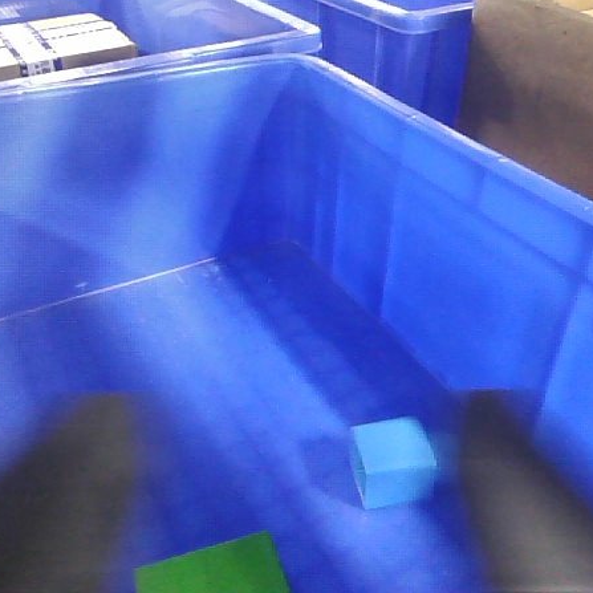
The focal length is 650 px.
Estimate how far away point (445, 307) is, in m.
0.40
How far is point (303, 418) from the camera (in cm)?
39.9
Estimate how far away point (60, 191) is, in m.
0.43
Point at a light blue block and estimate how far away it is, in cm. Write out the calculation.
Location: (394, 461)
Opposite edges: (387, 421), (401, 503)
Span in pixels = √((401 - 387)² + (503 - 421)²) = 83 px
True span ≈ 4.4 cm
Distance = focal length · true span / span in pixels = 650 · 4.4 / 83 = 34.5 cm
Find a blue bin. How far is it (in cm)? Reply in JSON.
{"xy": [394, 15], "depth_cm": 56.8}
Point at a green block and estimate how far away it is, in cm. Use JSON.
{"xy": [243, 565], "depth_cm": 29.4}
